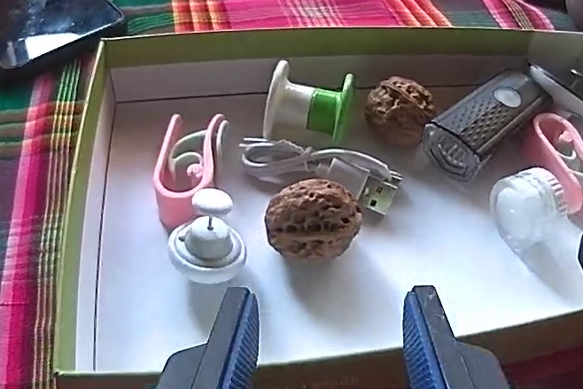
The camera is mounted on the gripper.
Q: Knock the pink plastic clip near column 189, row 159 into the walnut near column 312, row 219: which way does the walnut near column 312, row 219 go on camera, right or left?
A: Right.
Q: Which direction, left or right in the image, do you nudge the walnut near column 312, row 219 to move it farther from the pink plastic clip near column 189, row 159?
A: Right.
